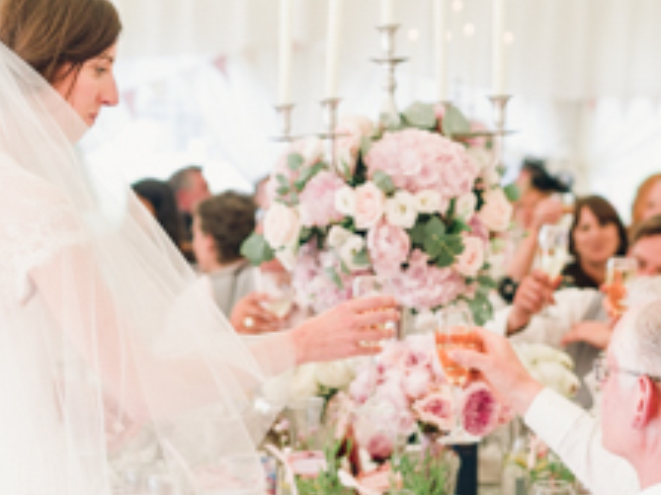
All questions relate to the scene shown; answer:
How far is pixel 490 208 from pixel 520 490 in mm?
582

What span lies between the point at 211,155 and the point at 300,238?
6686 millimetres

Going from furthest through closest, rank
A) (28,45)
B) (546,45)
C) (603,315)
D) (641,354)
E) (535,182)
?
(546,45) > (535,182) > (603,315) > (28,45) > (641,354)

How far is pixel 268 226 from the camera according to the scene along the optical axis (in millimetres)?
2768

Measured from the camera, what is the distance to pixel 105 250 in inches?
85.3

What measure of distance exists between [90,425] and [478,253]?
0.94 meters

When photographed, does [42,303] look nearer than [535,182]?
Yes

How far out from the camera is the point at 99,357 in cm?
204

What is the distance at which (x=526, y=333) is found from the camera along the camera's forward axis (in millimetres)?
4472

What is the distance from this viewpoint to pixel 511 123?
9.98 meters

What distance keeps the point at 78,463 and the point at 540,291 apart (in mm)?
1908

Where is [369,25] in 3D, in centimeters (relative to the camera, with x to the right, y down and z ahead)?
(27, -156, 958)

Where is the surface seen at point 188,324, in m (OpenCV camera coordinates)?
(-0.23, 0.12, 2.18)

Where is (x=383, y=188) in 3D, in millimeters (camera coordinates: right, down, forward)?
(103, -116, 2660)

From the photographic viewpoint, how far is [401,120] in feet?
9.11

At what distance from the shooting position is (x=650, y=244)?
4.24 m

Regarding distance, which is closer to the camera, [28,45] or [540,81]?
[28,45]

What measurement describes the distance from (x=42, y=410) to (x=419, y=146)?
943 mm

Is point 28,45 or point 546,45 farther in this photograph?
point 546,45

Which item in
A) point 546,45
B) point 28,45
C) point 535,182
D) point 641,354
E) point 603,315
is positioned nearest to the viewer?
point 641,354

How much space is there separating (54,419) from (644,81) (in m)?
8.32

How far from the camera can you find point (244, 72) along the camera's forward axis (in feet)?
30.6

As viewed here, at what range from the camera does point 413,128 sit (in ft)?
8.98
